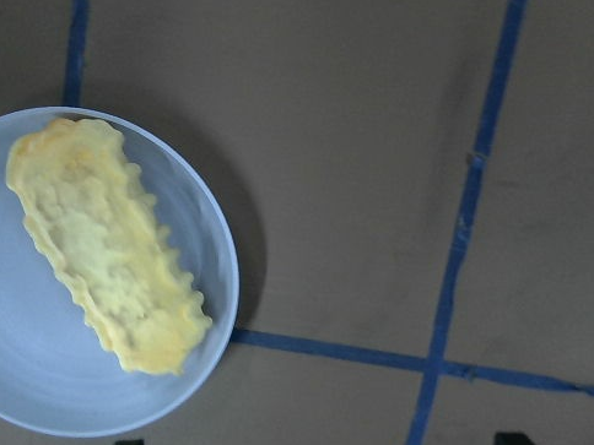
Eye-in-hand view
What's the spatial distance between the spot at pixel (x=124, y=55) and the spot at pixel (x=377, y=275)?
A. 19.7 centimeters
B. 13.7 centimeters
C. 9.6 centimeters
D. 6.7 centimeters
A. 19.7 centimeters

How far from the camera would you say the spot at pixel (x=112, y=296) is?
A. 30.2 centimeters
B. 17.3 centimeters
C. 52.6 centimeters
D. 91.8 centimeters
A. 30.2 centimeters

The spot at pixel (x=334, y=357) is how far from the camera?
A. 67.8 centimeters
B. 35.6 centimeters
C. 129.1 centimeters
B. 35.6 centimeters

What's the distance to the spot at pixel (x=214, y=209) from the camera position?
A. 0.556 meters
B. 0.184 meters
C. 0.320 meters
C. 0.320 meters

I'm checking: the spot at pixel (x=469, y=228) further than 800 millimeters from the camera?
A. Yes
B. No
B. No

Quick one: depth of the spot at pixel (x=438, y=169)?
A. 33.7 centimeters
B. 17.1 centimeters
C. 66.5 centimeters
A. 33.7 centimeters

